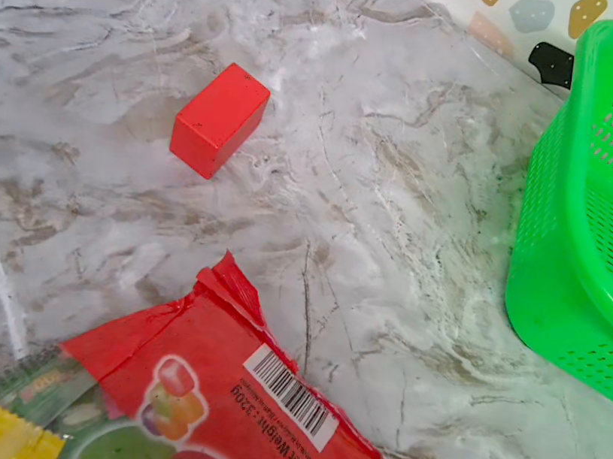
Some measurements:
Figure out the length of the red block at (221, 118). The longest visible dimension of the red block at (221, 118) is 6.1 centimetres.
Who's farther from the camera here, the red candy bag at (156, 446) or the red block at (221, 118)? Of the red candy bag at (156, 446) and the red block at (221, 118), the one sitting further away is the red block.
